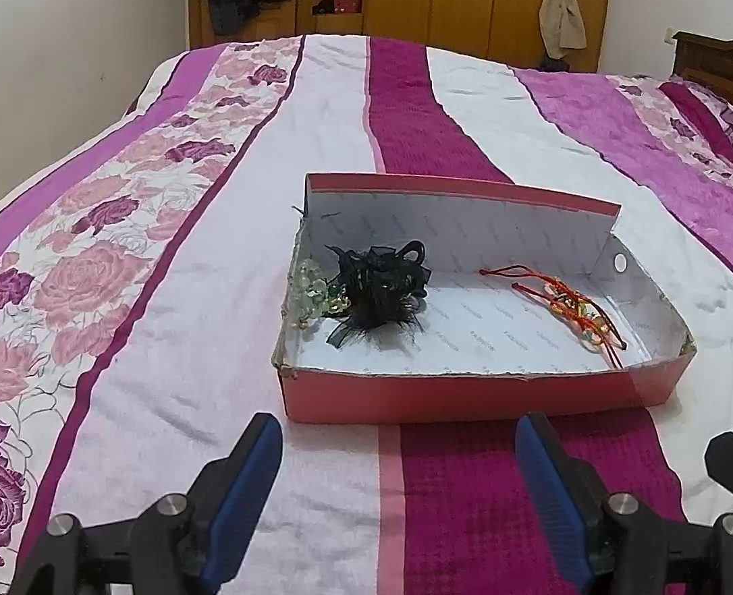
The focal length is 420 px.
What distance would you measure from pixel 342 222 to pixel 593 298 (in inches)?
8.95

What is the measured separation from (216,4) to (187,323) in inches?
121.35

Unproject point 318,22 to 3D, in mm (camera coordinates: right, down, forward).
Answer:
(-343, -1821, 2301)

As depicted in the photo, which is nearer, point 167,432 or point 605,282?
point 167,432

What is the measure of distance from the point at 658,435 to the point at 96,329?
0.414 m

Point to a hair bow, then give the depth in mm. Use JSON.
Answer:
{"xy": [382, 287], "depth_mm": 283}

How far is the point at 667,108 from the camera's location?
1.057 m

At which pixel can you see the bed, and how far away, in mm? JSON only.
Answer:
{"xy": [186, 361], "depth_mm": 256}

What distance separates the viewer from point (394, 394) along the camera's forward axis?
0.206 m

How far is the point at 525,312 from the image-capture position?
308mm

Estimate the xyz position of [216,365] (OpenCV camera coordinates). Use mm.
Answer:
(-97, 43, 255)

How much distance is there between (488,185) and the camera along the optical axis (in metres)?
0.301

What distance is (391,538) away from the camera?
17.3 cm

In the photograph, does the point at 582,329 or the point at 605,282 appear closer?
the point at 582,329

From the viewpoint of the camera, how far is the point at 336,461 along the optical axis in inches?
8.15

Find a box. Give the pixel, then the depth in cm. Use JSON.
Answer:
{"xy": [470, 391], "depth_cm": 20.4}

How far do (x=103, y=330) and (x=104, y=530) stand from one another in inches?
10.11

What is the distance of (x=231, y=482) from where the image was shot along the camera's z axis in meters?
0.080

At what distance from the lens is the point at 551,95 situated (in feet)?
3.286

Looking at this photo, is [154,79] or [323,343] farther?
[154,79]
